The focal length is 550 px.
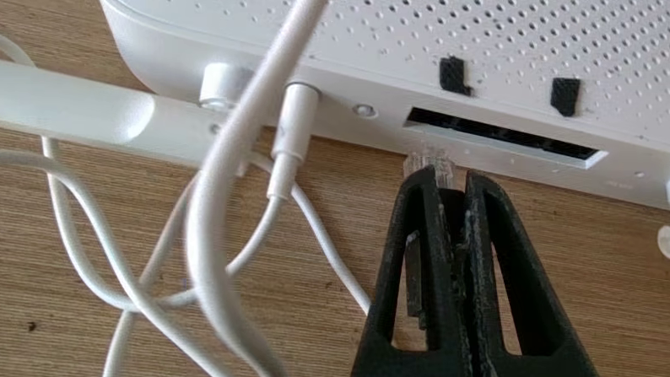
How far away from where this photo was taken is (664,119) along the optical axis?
13.7cm

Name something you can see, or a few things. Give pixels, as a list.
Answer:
- ethernet cable (429, 159)

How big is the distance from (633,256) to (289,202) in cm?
10.8

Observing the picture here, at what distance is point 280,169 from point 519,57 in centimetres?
6.7

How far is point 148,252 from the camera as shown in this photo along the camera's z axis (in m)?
0.145

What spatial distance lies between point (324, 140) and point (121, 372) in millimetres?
80

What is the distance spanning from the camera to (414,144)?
0.156 m

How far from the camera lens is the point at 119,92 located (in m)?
0.133

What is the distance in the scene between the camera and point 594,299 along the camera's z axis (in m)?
0.154

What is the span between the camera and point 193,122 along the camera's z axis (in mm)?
129

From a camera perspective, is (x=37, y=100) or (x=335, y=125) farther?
(x=335, y=125)

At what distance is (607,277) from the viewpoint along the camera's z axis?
0.157m

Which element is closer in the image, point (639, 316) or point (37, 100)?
point (37, 100)

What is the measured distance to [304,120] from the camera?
5.31 inches

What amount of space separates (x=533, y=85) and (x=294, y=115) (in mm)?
61

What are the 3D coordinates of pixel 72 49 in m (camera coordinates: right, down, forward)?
(-0.073, -0.039, 0.164)

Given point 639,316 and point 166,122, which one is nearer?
point 166,122

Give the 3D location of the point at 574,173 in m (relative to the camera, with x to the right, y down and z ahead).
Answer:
(0.071, -0.005, 0.155)
